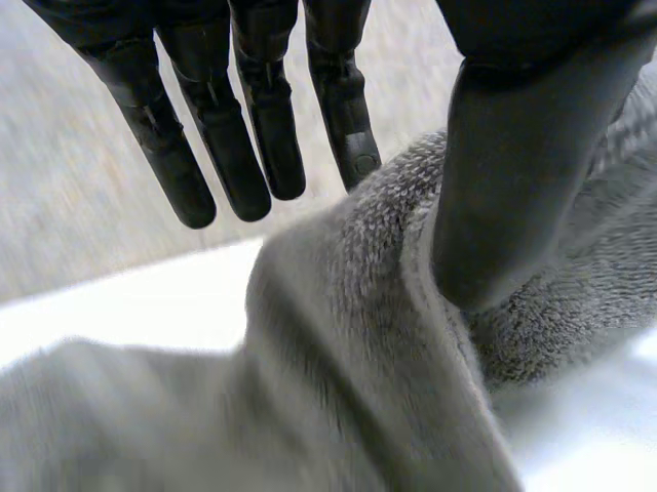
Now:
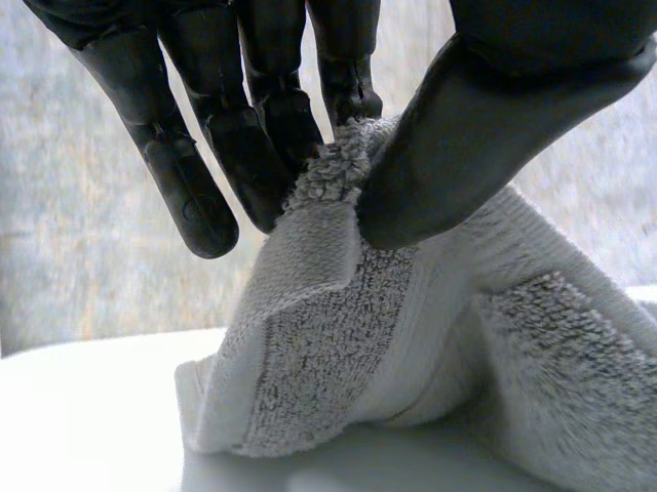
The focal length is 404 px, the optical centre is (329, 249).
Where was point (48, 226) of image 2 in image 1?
out of view
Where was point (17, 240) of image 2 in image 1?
out of view
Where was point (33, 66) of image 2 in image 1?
out of view
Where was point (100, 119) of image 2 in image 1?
out of view
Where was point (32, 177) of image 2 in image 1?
out of view
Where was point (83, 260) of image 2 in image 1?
out of view
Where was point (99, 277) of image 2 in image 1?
out of view
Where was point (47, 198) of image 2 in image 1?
out of view
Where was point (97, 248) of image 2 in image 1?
out of view
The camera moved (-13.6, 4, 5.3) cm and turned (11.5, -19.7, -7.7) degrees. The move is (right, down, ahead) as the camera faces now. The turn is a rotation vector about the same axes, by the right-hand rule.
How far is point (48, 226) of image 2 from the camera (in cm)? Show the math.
In image 1: out of view, so can't triangulate
Depth by eye: about 47.5 cm
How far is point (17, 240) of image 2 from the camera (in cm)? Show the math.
In image 1: out of view, so can't triangulate
Depth by eye: about 46.8 cm
